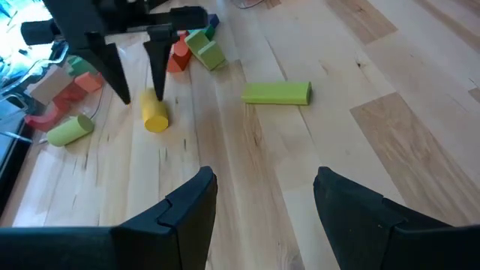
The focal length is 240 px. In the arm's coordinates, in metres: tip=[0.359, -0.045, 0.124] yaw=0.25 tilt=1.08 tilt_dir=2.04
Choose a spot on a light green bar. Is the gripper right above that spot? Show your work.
Light green bar: at (277, 93)
Spot straight below the gripper: (310, 245)
Error right in the image ≈ -0.003 m
Error up in the image ≈ 0.148 m
Image right, in the arm's axes = (cos(yaw), sin(yaw)) = (cos(0.25), sin(0.25)) = (0.969, 0.247)
Image up, in the arm's axes = (-sin(yaw), cos(yaw)) = (-0.247, 0.969)
Move = error right * image right + error up * image up = -0.003 * (0.969, 0.247) + 0.148 * (-0.247, 0.969) = (-0.039, 0.143) m
Target = tip + move = (0.359, -0.045) + (-0.039, 0.143) = (0.320, 0.098) m
Length of the move = sqrt((-0.039)^2 + 0.143^2) = 0.148 m
Lined up (within 0.02 m)? 0.148 >= 0.02, so no
